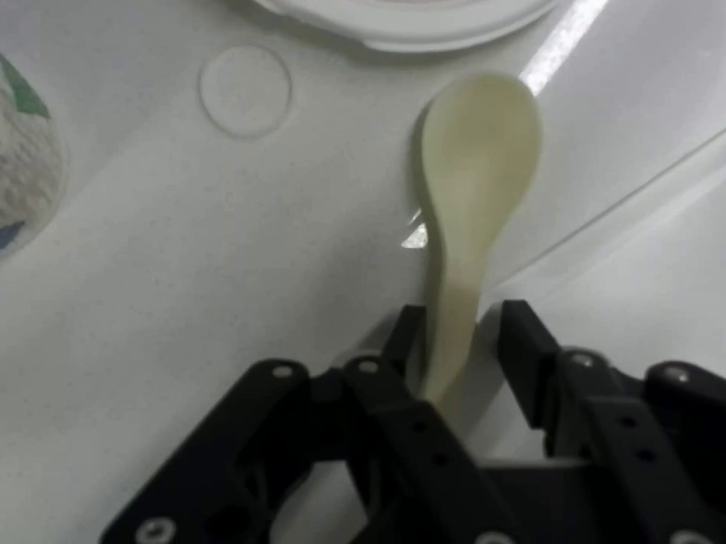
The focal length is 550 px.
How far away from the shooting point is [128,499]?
163 millimetres

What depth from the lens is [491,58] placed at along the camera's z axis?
0.171 metres

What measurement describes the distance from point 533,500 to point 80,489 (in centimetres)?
13.4

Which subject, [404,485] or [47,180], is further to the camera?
[47,180]

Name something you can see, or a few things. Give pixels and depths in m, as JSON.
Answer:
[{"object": "pale cream spoon", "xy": [479, 152], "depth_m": 0.166}, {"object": "white plate", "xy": [418, 23], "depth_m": 0.161}]

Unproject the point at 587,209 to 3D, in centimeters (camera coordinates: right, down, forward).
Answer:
(7.1, -2.0, 17.6)

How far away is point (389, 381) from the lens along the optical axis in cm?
12.1

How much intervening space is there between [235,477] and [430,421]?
35mm

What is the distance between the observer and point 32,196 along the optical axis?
0.446 feet

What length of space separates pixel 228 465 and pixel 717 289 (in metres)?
0.165

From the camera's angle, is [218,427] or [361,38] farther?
[361,38]

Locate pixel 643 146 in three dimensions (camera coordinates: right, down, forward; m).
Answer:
(0.089, -0.040, 0.177)

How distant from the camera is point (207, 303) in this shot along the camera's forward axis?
0.164 meters

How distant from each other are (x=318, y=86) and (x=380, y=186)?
0.035 metres

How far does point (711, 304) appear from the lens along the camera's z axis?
0.181 m

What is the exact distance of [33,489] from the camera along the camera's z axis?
0.522 feet

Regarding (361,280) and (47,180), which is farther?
(361,280)

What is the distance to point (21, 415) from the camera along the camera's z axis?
0.521ft
